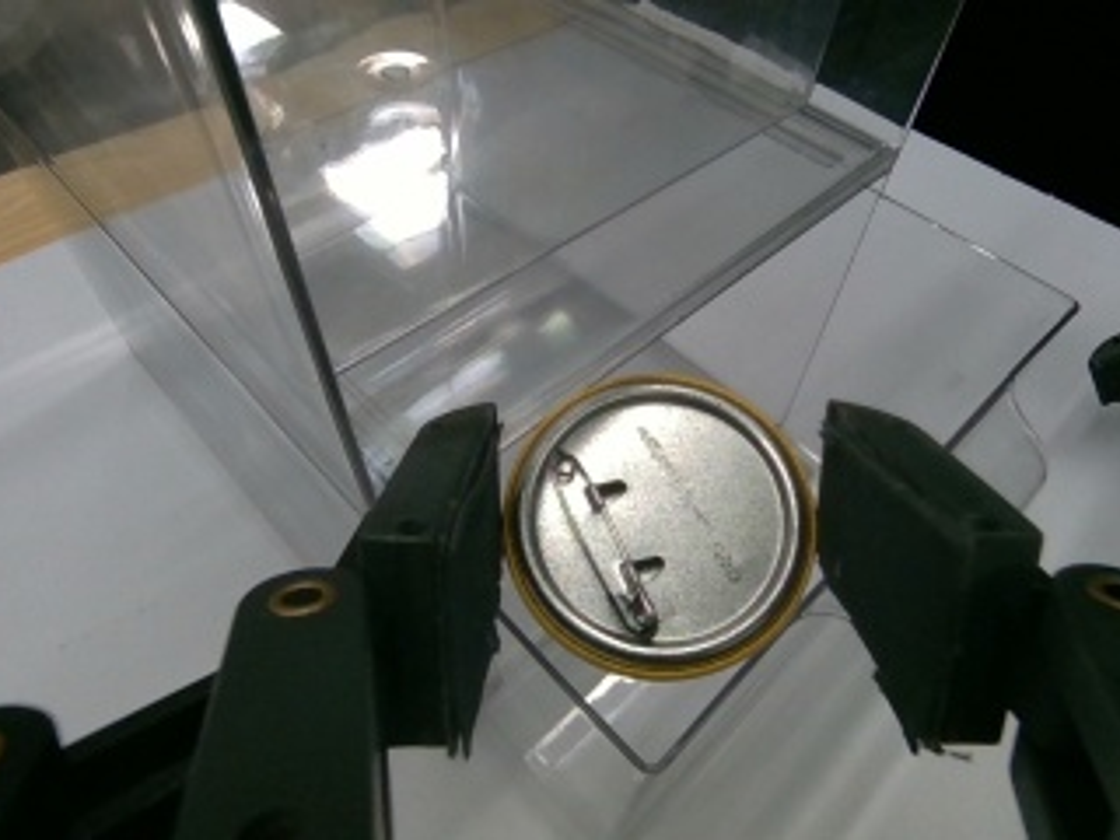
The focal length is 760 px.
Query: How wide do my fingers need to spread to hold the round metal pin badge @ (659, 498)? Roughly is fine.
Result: 36 millimeters
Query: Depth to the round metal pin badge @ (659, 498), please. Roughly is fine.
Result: 92 millimeters
